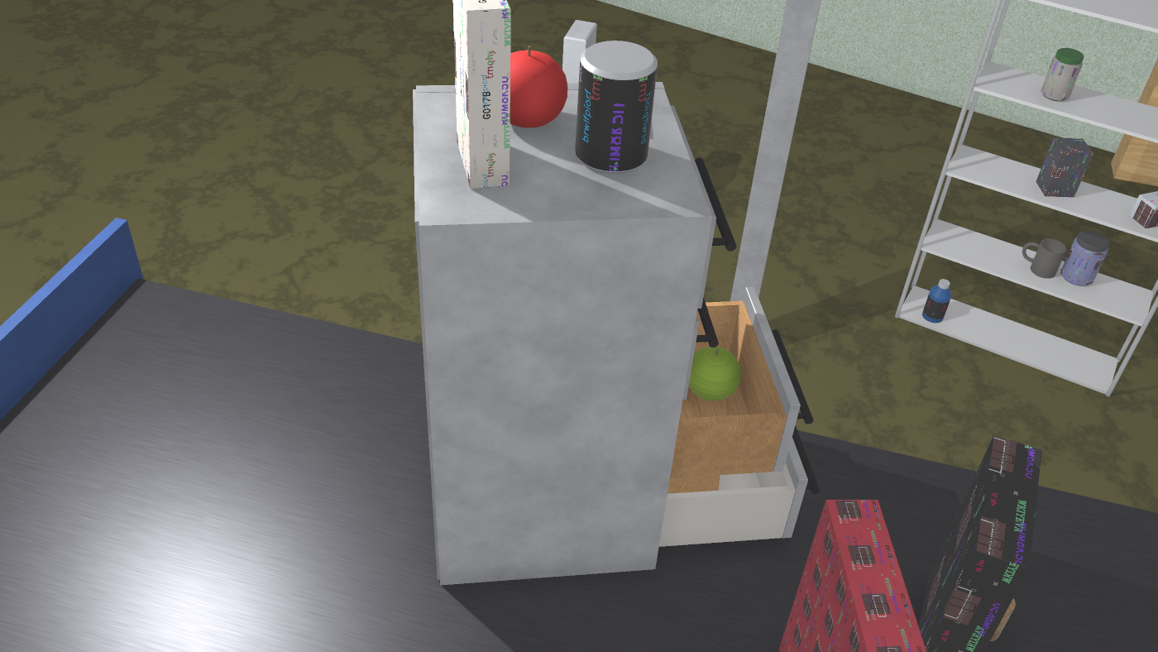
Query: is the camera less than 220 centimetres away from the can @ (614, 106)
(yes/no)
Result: Yes
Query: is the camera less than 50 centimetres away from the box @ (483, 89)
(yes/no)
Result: No
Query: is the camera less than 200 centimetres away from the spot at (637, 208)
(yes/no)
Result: Yes
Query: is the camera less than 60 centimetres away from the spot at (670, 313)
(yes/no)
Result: No
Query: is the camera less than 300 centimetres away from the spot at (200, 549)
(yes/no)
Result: Yes
